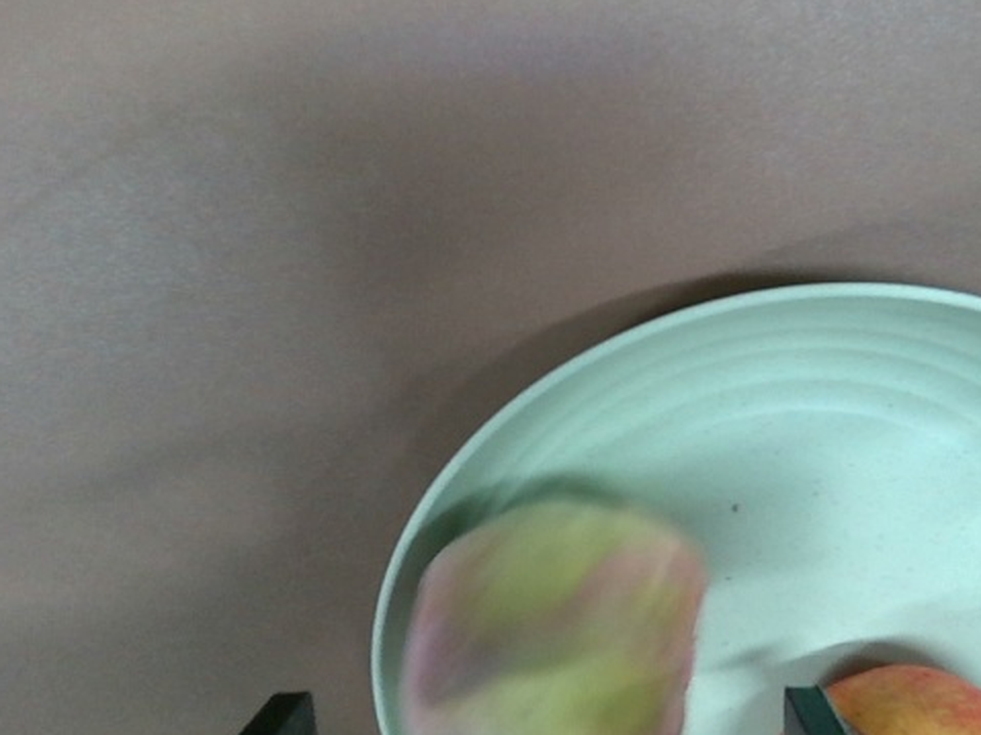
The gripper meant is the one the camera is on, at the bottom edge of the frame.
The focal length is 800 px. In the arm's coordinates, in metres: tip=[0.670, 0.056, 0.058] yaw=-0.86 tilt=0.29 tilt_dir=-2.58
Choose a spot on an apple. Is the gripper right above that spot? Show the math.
Apple: at (553, 619)
Spot straight below the gripper: (550, 705)
Offset right in the picture ≈ 0.001 m
Offset up in the picture ≈ 0.018 m
Picture right, in the arm's axes = (cos(yaw), sin(yaw)) = (cos(-0.86), sin(-0.86)) = (0.652, -0.758)
Picture up, in the arm's axes = (-sin(yaw), cos(yaw)) = (0.758, 0.652)
Move = offset right · picture right + offset up · picture up = 0.001 · (0.652, -0.758) + 0.018 · (0.758, 0.652) = (0.014, 0.011) m
Goal = tip + move = (0.670, 0.056) + (0.014, 0.011) = (0.684, 0.067) m
Distance to move = √(0.014² + 0.011²) = 0.018 m
Lined up (within 0.02 m)? 0.018 < 0.02, so yes
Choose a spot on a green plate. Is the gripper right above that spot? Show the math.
Green plate: at (914, 473)
Spot straight below the gripper: (550, 705)
Offset right in the picture ≈ 0.088 m
Offset up in the picture ≈ 0.027 m
Picture right, in the arm's axes = (cos(yaw), sin(yaw)) = (cos(-0.86), sin(-0.86)) = (0.652, -0.758)
Picture up, in the arm's axes = (-sin(yaw), cos(yaw)) = (0.758, 0.652)
Move = offset right · picture right + offset up · picture up = 0.088 · (0.652, -0.758) + 0.027 · (0.758, 0.652) = (0.078, -0.049) m
Goal = tip + move = (0.670, 0.056) + (0.078, -0.049) = (0.748, 0.007) m
Distance to move = √(0.078² + (-0.049)²) = 0.092 m
Lined up (within 0.02 m)? 0.092 ≥ 0.02, so no
